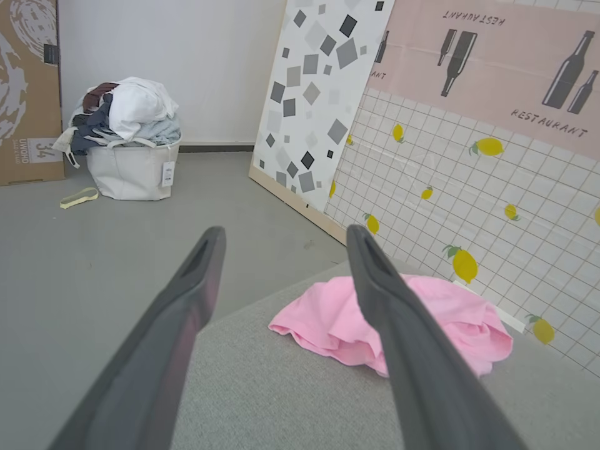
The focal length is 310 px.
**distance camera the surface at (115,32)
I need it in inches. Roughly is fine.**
Close to 47 inches.

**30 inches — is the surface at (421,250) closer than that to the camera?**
no

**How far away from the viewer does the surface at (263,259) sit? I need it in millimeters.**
1118 millimeters or so.

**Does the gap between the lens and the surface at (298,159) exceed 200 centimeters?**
no

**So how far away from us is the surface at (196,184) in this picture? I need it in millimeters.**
Somewhere near 1499 millimeters.

